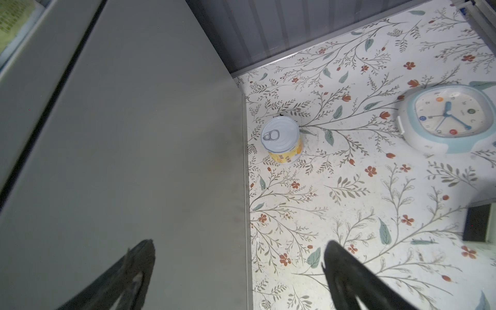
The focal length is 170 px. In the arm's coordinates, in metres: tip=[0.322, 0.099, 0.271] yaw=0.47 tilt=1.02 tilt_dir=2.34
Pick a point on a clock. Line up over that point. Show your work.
Clock: pixel (440, 106)
Spot straight below the gripper: (301, 248)
Error right in the picture ≈ 0.240 m
Error up in the picture ≈ 0.181 m
Picture right, in the arm's axes = (cos(yaw), sin(yaw)) = (cos(0.47), sin(0.47)) = (0.892, 0.453)
Picture up, in the arm's axes = (-sin(yaw), cos(yaw)) = (-0.453, 0.892)
Move = error right · picture right + error up · picture up = 0.240 · (0.892, 0.453) + 0.181 · (-0.453, 0.892) = (0.132, 0.270) m
New position = tip + move = (0.322, 0.099) + (0.132, 0.270) = (0.454, 0.369) m
Length of the move = √(0.132² + 0.270²) = 0.301 m
Lined up already (within 0.02 m)? 0.301 ≥ 0.02, so no
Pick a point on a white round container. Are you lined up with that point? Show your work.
White round container: pixel (281, 140)
Spot straight below the gripper: (301, 248)
Error right in the picture ≈ 0.000 m
Error up in the picture ≈ 0.170 m
Picture right, in the arm's axes = (cos(yaw), sin(yaw)) = (cos(0.47), sin(0.47)) = (0.892, 0.453)
Picture up, in the arm's axes = (-sin(yaw), cos(yaw)) = (-0.453, 0.892)
Move = error right · picture right + error up · picture up = 0.000 · (0.892, 0.453) + 0.170 · (-0.453, 0.892) = (-0.077, 0.152) m
New position = tip + move = (0.322, 0.099) + (-0.077, 0.152) = (0.245, 0.251) m
Length of the move = √((-0.077)² + 0.152²) = 0.170 m
Lined up (within 0.02 m)? 0.170 ≥ 0.02, so no
